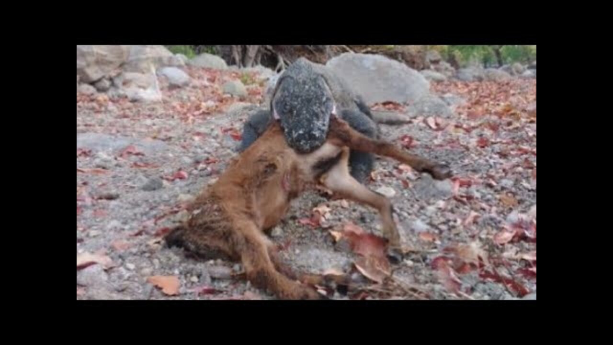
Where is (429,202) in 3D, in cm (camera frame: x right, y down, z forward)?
(53, 13, 273)

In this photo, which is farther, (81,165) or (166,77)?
(166,77)

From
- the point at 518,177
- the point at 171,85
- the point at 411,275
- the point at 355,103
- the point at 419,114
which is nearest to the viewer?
the point at 411,275

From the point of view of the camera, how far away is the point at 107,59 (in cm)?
538

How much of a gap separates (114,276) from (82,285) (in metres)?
0.13

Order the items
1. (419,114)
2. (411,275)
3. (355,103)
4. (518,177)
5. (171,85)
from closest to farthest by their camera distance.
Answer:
(411,275) → (518,177) → (355,103) → (419,114) → (171,85)

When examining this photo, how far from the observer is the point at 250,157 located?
255cm

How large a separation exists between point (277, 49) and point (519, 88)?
87.7 inches

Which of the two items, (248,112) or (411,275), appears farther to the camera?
(248,112)

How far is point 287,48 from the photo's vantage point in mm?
5504

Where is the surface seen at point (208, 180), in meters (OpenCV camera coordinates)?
(-0.48, 0.04, 3.11)

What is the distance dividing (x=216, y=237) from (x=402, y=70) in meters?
2.83

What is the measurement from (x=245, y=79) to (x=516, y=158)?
3097 mm

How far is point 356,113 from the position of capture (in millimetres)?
3035

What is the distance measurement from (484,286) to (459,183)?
30.0 inches

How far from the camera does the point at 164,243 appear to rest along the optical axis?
2453 millimetres

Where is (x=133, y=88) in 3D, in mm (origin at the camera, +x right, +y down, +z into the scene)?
(-1442, -700, 5246)

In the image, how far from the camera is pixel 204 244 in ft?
7.75

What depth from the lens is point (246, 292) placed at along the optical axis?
217 cm

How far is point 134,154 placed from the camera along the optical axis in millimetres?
3502

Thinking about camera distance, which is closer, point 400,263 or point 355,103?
point 400,263

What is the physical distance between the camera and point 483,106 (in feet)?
14.0

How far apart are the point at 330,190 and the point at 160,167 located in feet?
3.62
